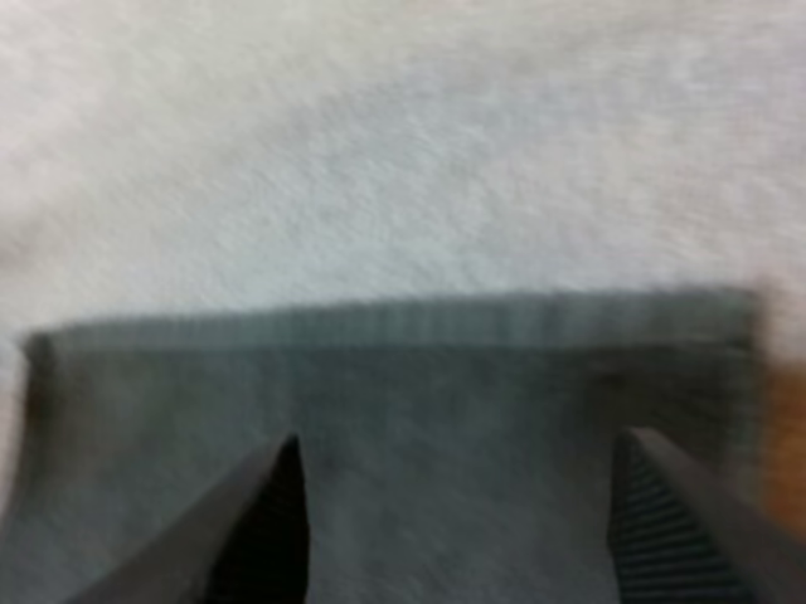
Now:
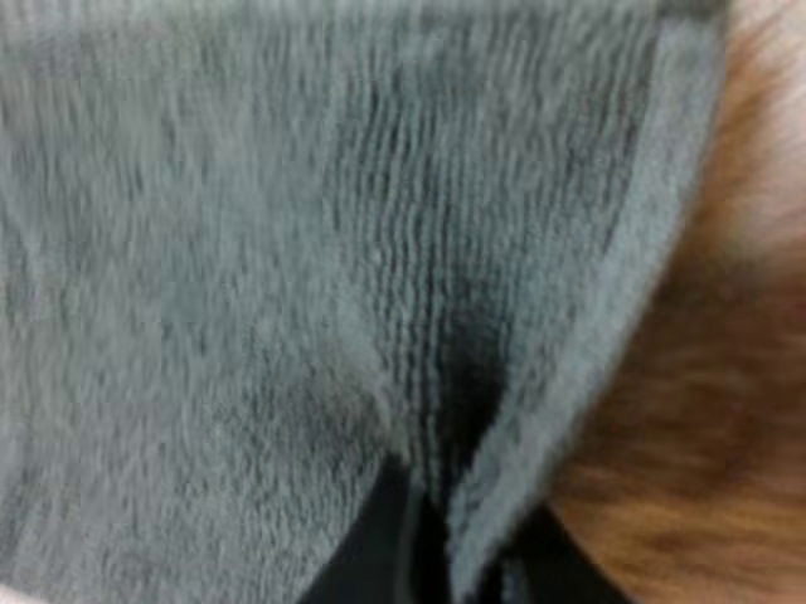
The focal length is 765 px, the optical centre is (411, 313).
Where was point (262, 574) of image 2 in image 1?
out of view
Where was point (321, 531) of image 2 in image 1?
out of view
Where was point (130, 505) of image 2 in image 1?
out of view
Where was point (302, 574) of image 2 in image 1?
out of view
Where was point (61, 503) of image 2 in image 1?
out of view
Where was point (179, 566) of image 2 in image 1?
out of view
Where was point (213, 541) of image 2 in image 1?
out of view
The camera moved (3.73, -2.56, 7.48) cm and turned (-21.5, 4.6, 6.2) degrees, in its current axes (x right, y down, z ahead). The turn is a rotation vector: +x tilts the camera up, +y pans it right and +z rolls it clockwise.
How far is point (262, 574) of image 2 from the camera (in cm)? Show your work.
In image 1: out of view, so can't triangulate
Estimated depth ≈ 16.0 cm
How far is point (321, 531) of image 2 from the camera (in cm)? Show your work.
In image 1: out of view, so can't triangulate
Estimated depth ≈ 15.0 cm
